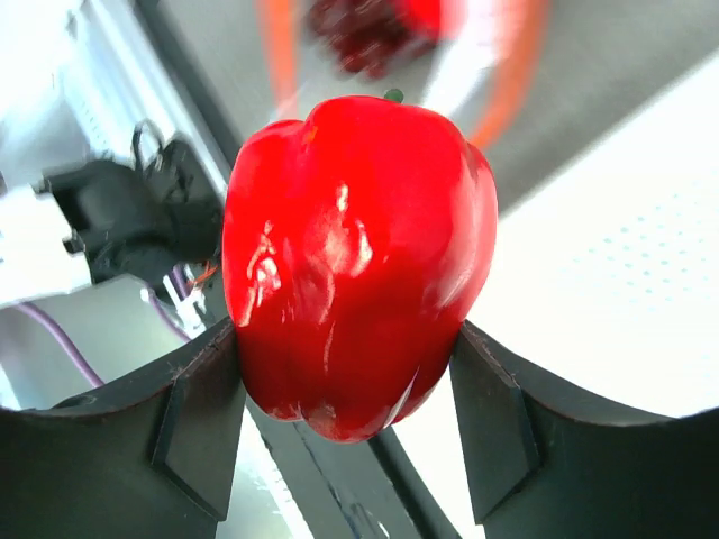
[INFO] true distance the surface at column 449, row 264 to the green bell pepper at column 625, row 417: no green bell pepper in view
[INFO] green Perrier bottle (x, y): not in the image
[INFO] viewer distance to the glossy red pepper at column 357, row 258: 97 mm
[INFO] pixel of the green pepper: not in frame
